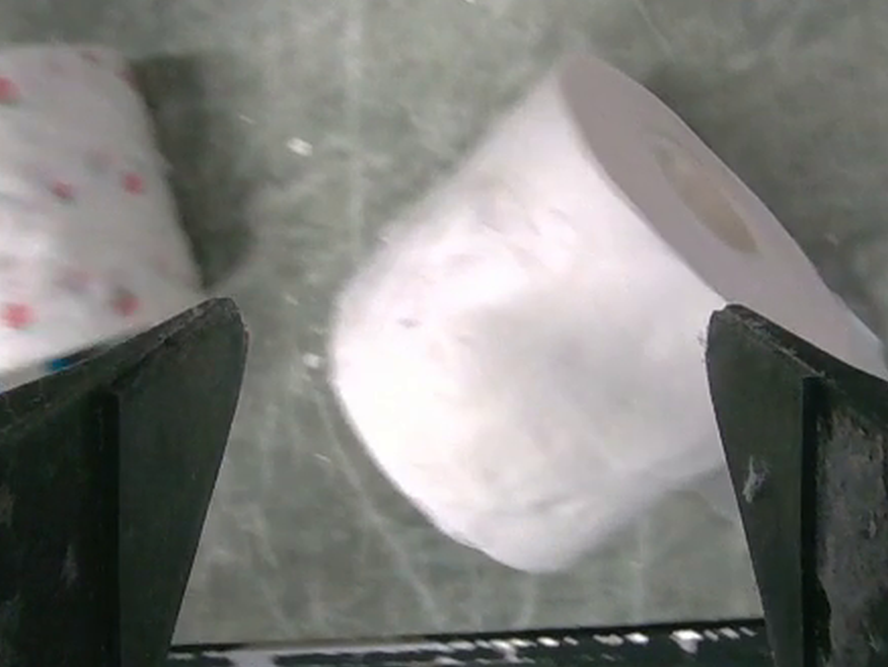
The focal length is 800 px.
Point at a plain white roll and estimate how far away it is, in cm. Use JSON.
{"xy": [520, 376], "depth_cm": 18.6}
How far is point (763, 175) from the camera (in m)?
0.260
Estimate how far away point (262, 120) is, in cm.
33.8
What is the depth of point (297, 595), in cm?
38.5
